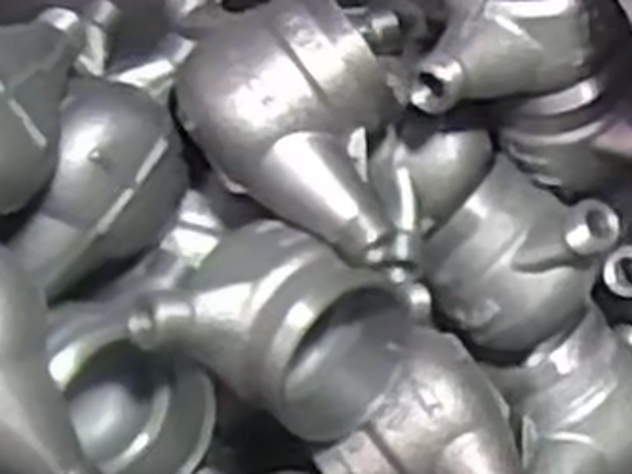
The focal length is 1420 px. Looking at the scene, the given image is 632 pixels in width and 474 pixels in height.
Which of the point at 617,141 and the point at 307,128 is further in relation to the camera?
the point at 617,141

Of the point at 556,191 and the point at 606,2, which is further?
the point at 556,191

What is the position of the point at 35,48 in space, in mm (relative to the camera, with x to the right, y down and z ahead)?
(-118, -79, 604)

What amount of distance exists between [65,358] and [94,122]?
0.336 ft

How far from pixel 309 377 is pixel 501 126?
0.512 feet

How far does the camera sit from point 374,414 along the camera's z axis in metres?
0.63

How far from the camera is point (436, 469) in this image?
0.64 meters

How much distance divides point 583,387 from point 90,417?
0.767 ft

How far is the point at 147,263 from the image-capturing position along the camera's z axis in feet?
2.17

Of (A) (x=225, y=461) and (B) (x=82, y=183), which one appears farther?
(A) (x=225, y=461)

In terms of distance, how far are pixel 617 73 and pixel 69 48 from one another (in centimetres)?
25.1

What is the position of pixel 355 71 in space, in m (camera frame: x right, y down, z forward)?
(0.016, -0.070, 0.598)

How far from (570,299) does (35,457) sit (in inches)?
11.02

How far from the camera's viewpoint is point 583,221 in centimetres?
65.8

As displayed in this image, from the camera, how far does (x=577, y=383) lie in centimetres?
68.1

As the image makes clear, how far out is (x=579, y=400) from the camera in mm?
680

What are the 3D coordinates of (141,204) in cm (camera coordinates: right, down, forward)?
(-7.8, -1.5, 64.4)

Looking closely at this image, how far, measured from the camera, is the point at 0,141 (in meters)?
0.56

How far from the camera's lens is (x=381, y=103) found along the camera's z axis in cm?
61.3

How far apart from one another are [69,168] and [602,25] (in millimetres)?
245

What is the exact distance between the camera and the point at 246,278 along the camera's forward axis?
61.0 centimetres
